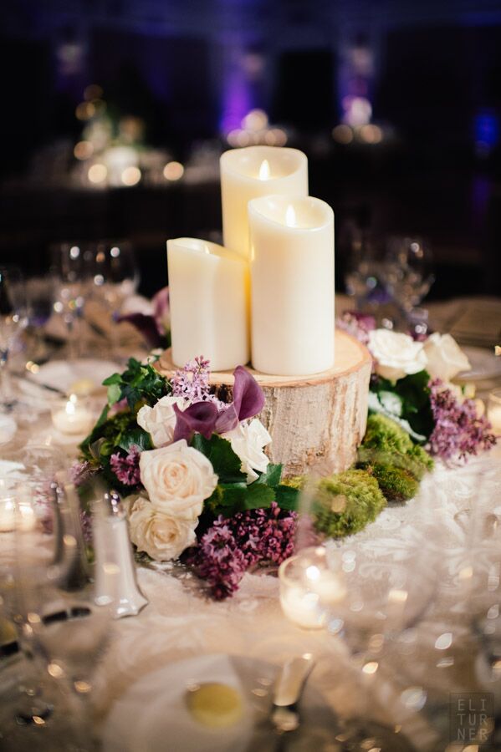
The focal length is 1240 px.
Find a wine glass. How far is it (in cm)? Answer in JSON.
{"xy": [71, 288], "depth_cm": 176.1}
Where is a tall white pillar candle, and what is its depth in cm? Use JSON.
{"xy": [292, 284], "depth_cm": 129.0}
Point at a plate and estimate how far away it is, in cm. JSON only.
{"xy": [74, 373], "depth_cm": 172.5}
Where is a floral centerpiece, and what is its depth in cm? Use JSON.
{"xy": [192, 471], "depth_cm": 117.1}
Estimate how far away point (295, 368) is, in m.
1.314
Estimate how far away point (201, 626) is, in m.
1.109
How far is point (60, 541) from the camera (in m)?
1.007
